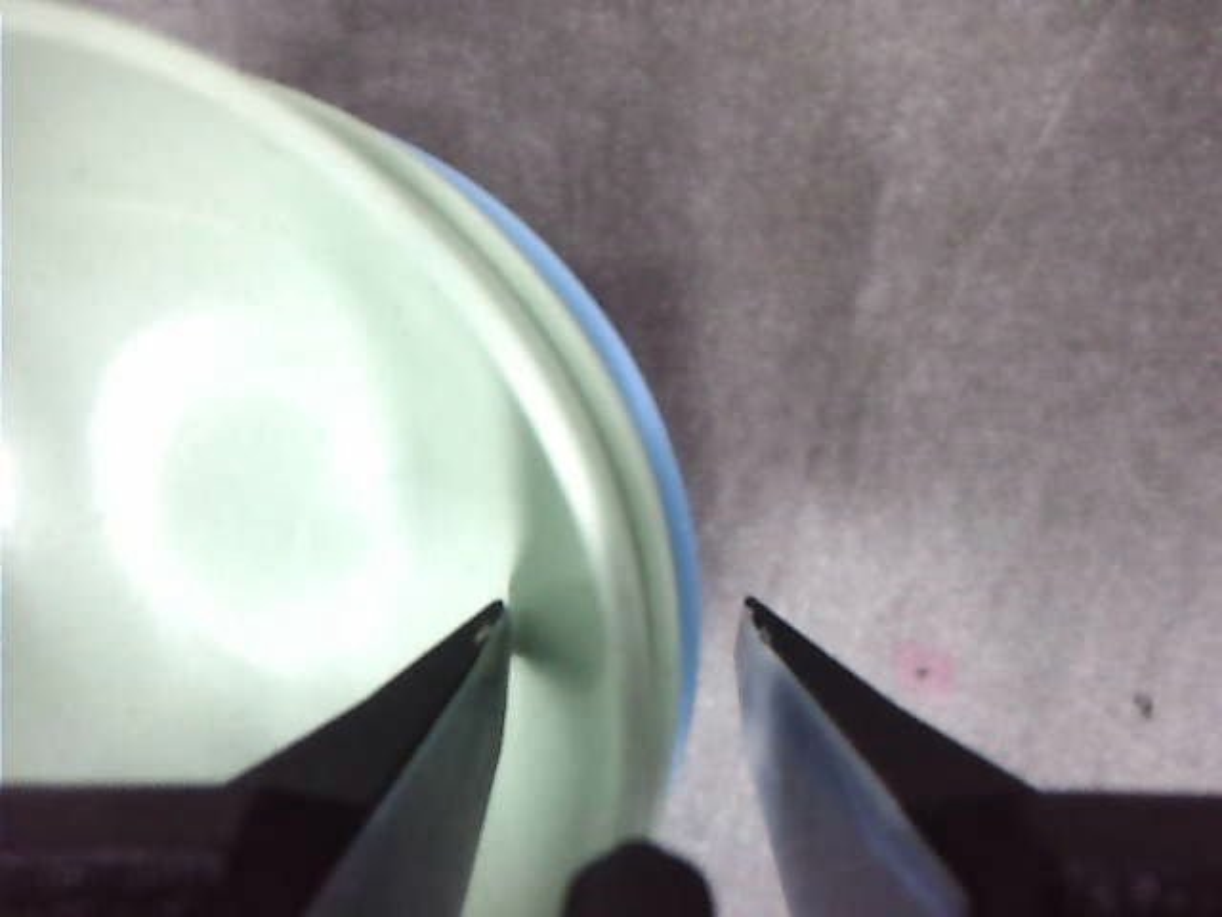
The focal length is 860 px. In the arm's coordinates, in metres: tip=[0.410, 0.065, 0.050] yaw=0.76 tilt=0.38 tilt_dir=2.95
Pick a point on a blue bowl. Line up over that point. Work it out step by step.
Blue bowl: pixel (652, 442)
Going straight down, the gripper lands at: (625, 621)
Error right in the image ≈ 0.008 m
Error up in the image ≈ 0.028 m
Image right, in the arm's axes = (cos(yaw), sin(yaw)) = (cos(0.76), sin(0.76)) = (0.725, 0.689)
Image up, in the arm's axes = (-sin(yaw), cos(yaw)) = (-0.689, 0.725)
Move = error right × image right + error up × image up = 0.008 × (0.725, 0.689) + 0.028 × (-0.689, 0.725) = (-0.013, 0.026) m
New position = tip + move = (0.410, 0.065) + (-0.013, 0.026) = (0.397, 0.091) m
Distance to move = √((-0.013)² + 0.026²) = 0.029 m
Lined up already (within 0.02 m)? 0.029 ≥ 0.02, so no
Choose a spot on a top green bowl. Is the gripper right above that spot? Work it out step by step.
Top green bowl: pixel (247, 459)
Going straight down, the gripper lands at: (625, 621)
Error right in the image ≈ -0.060 m
Error up in the image ≈ 0.024 m
Image right, in the arm's axes = (cos(yaw), sin(yaw)) = (cos(0.76), sin(0.76)) = (0.725, 0.689)
Image up, in the arm's axes = (-sin(yaw), cos(yaw)) = (-0.689, 0.725)
Move = error right × image right + error up × image up = -0.060 × (0.725, 0.689) + 0.024 × (-0.689, 0.725) = (-0.060, -0.024) m
New position = tip + move = (0.410, 0.065) + (-0.060, -0.024) = (0.350, 0.041) m
Distance to move = √((-0.060)² + (-0.024)²) = 0.065 m
Lined up (within 0.02 m)? 0.065 ≥ 0.02, so no
